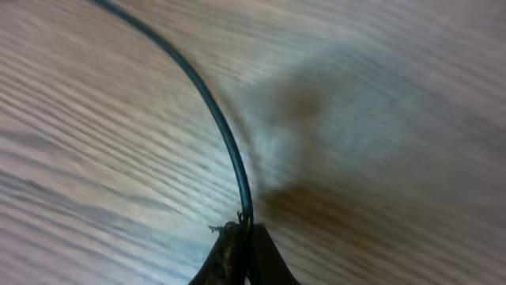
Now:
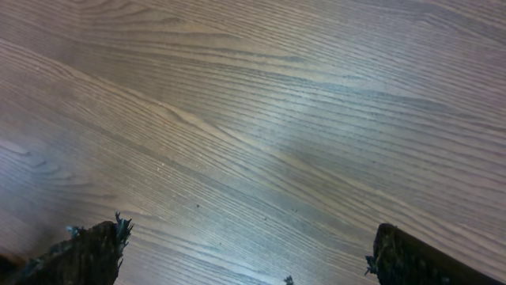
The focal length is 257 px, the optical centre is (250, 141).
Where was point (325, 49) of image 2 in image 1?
[95, 126]
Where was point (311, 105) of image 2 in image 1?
[66, 254]
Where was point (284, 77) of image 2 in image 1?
[12, 181]
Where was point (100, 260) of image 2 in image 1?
on the gripper
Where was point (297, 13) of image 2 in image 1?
[41, 30]
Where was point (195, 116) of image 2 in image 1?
out of view
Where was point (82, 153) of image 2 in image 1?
out of view
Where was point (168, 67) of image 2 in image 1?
out of view
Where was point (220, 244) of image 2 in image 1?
out of view
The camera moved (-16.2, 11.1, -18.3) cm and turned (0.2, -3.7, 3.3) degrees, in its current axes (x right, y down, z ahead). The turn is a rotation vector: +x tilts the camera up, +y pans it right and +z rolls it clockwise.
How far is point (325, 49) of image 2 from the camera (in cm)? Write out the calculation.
Same point in image 1: (95, 126)
Lens distortion: small
With the camera's turn undone = (95, 126) rotated by (-0.2, 3.7, -3.3) degrees = (116, 136)
Disparity in x = 116 - 325 = -209 px
Pixels from centre = 116 - 250 = -134 px
Depth = (focal length * move right - pixels from centre * move ahead) / disparity = (257 * (-16.2) - (-134) * (-18.3)) / (-209) = (-4163.4 - 2452.2) / (-209) = -6615.6 / (-209) = 31.7 cm
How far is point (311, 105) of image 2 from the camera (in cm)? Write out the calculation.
Same point in image 1: (66, 254)
Lens distortion: small
With the camera's turn undone = (66, 254) rotated by (-0.2, 3.7, -3.3) degrees = (96, 260)
Disparity in x = 96 - 311 = -215 px
Pixels from centre = 96 - 250 = -154 px
Depth = (focal length * move right - pixels from centre * move ahead) / disparity = (257 * (-16.2) - (-154) * (-18.3)) / (-215) = (-4163.4 - 2818.2) / (-215) = -6981.6 / (-215) = 32.5 cm
